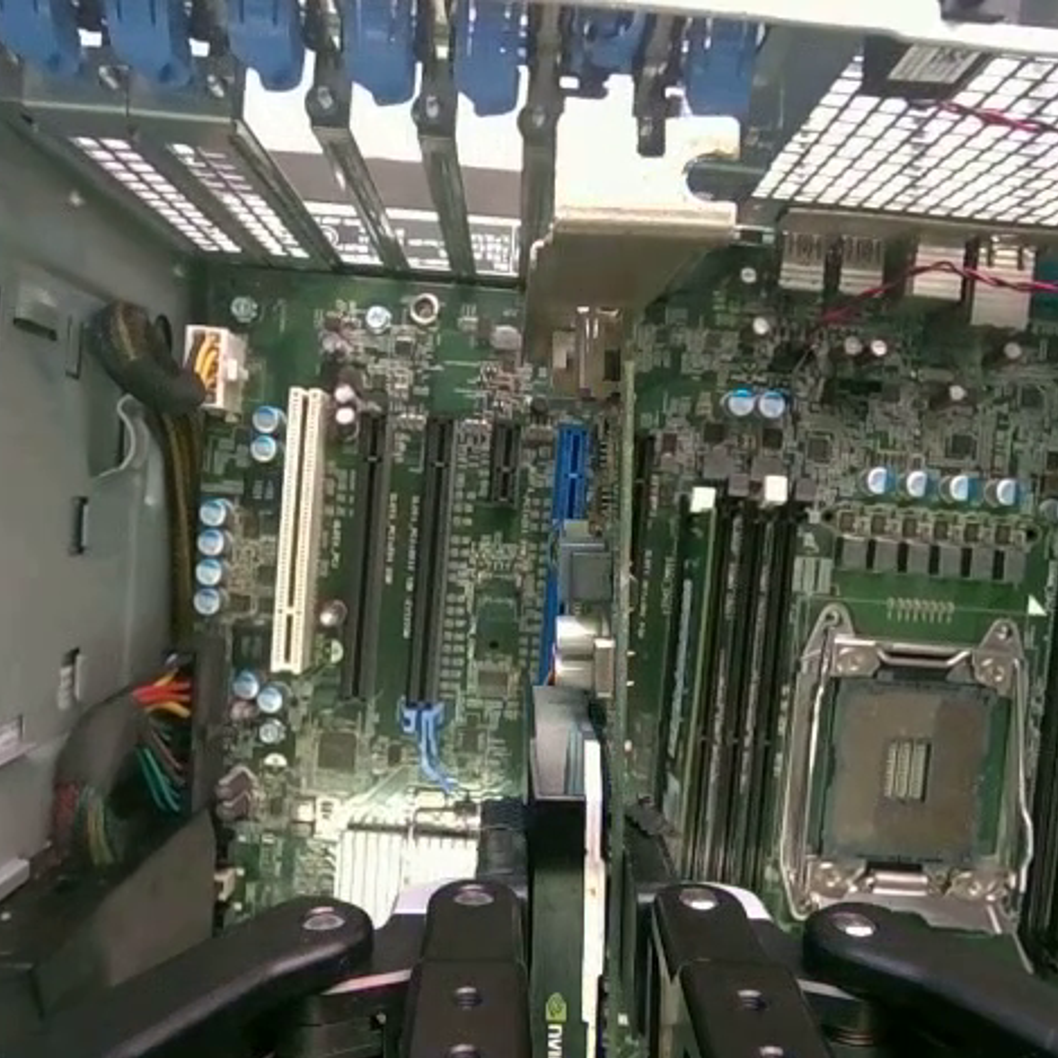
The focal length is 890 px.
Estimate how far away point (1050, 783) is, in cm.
28.4
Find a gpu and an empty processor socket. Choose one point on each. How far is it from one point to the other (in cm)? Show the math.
Gpu: pixel (567, 892), depth ≈ 13.0 cm
Empty processor socket: pixel (914, 765), depth ≈ 28.5 cm
Difference in the image plane ≈ 12.1 cm
Depth difference = 28.5 − 13.0 = 15.5 cm
Straight-line distance = √(difference in the image plane² + depth difference²) = √(12.1² + 15.5²) = 19.7 cm
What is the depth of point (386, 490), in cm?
27.7
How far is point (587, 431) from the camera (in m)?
0.275
